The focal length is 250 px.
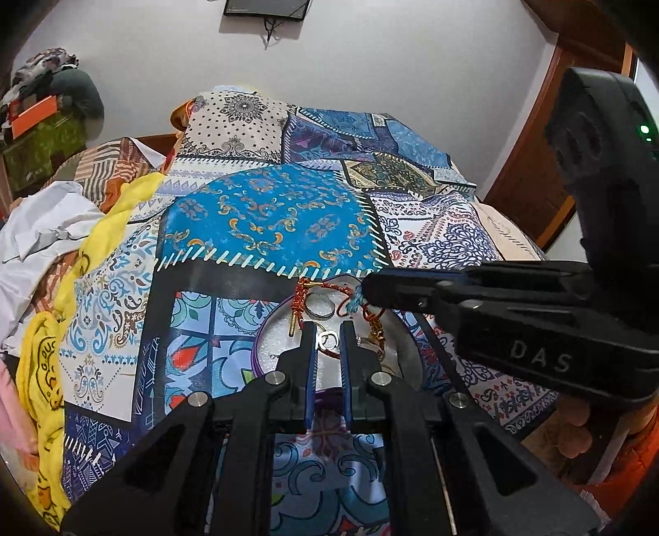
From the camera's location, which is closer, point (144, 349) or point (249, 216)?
point (144, 349)

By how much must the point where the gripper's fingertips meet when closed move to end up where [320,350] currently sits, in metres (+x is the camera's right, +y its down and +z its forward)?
(-0.006, 0.015, 0.012)

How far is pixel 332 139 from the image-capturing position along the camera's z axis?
0.592 metres

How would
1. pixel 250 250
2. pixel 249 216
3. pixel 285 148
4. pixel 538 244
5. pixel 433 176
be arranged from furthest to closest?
pixel 538 244
pixel 433 176
pixel 285 148
pixel 249 216
pixel 250 250

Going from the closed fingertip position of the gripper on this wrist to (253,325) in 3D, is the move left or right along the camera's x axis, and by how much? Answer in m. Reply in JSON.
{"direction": "left", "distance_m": 0.053}

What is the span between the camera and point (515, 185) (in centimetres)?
162.4

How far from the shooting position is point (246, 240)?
206mm

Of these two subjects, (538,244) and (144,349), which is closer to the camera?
(144,349)

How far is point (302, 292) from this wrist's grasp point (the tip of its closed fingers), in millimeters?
36

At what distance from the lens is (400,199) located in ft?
1.077

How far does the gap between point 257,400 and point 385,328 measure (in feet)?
0.365

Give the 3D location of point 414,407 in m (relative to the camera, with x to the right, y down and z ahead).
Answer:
(0.025, 0.042, 0.063)

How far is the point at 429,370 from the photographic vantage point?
0.506 ft

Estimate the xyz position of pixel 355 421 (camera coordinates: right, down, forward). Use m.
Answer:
(0.008, 0.046, 0.065)

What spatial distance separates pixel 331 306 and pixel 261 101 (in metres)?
0.538

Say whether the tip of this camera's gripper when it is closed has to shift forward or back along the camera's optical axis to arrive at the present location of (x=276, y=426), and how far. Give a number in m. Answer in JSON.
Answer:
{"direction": "back", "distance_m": 0.065}

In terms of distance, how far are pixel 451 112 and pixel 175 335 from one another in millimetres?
1920

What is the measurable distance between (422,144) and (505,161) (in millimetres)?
1685

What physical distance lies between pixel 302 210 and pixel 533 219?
1984 mm

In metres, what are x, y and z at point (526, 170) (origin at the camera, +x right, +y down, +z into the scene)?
(1.582, -0.768, 1.485)

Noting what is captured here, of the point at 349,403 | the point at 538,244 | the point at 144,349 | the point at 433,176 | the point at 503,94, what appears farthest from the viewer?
the point at 503,94

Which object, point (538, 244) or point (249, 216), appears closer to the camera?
point (249, 216)

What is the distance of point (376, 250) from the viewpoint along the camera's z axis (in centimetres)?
25.7

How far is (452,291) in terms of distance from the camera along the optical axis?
0.091 m

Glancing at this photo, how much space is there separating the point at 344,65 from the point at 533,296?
58.82 inches

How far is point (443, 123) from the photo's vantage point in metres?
1.456

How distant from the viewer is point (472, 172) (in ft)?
6.064
